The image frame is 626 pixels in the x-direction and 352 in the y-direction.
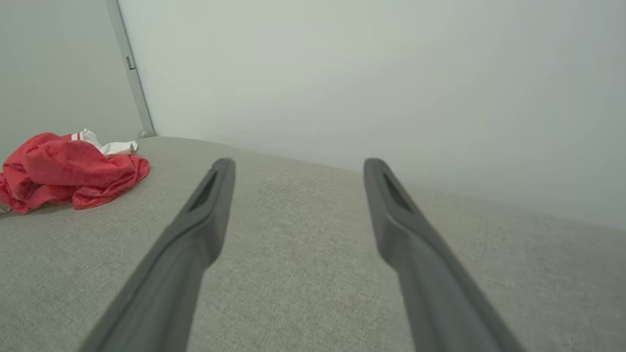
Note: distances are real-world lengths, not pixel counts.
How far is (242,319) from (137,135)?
35.12 inches

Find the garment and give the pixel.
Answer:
(57, 173)

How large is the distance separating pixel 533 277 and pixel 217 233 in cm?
28.8

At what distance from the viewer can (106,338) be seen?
0.057m

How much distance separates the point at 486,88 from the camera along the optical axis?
49.8 centimetres

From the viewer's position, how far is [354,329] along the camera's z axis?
0.238m

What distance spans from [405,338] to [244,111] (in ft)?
2.111

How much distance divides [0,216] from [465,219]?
568 millimetres

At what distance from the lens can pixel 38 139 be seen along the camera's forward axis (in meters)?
0.374

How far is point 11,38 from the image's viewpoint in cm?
64.2

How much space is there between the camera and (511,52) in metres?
0.462

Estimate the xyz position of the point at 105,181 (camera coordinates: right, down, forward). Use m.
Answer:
(-0.256, 0.007, 0.387)

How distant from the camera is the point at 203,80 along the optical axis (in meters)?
0.792

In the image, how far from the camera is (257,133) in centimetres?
78.1

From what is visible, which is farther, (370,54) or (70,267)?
(370,54)

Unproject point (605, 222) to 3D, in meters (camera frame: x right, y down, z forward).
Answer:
(0.442, 0.070, 0.503)

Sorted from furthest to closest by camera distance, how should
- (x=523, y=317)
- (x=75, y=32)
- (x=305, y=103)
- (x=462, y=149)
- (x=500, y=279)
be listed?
(x=75, y=32) → (x=305, y=103) → (x=462, y=149) → (x=500, y=279) → (x=523, y=317)

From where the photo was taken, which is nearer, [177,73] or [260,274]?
[260,274]
